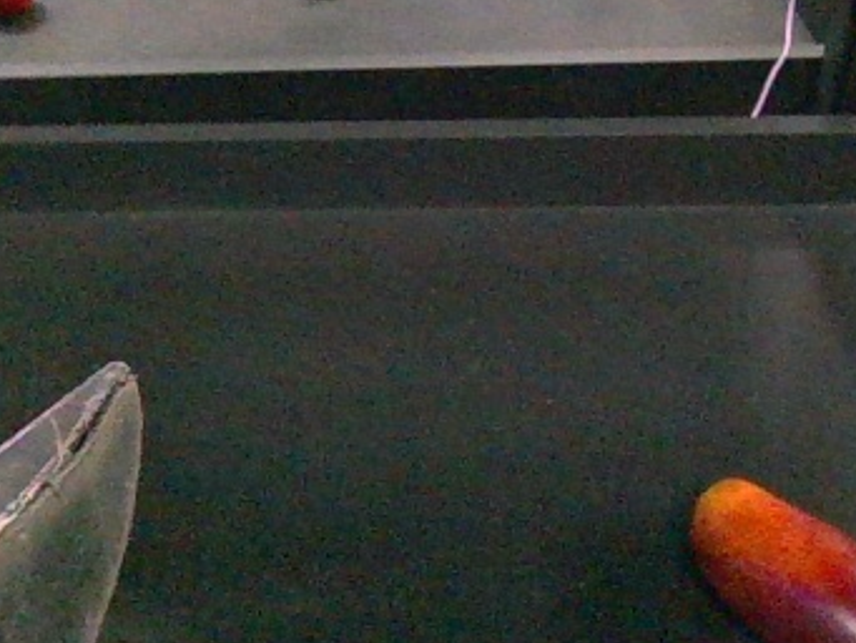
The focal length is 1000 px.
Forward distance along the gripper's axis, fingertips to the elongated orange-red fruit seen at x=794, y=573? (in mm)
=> 242 millimetres
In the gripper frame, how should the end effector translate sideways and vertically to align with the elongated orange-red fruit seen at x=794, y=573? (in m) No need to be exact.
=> right: 0.15 metres, down: 0.33 metres
